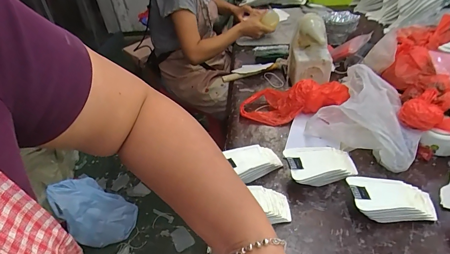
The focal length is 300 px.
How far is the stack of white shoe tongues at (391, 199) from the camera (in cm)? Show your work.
Edges: (354, 200), (434, 208)
True size ≈ 15.8 cm
Apparent size = √((434 − 354)² + (208 − 200)²) = 80 px
Depth = focal length × true size / apparent size = 300 × 15.8 / 80 = 59.2 cm
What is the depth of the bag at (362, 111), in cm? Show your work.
Edges: (313, 114), (415, 158)
True size ≈ 26.3 cm
Apparent size = √((415 − 313)² + (158 − 114)²) = 111 px
Depth = focal length × true size / apparent size = 300 × 26.3 / 111 = 71.1 cm
